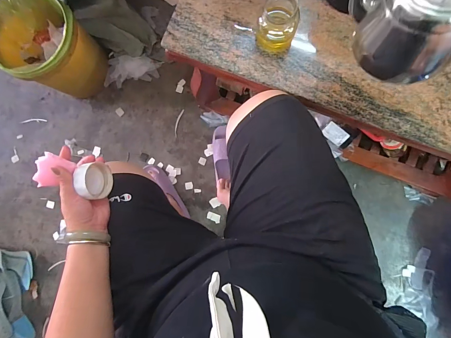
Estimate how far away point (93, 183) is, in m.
0.438
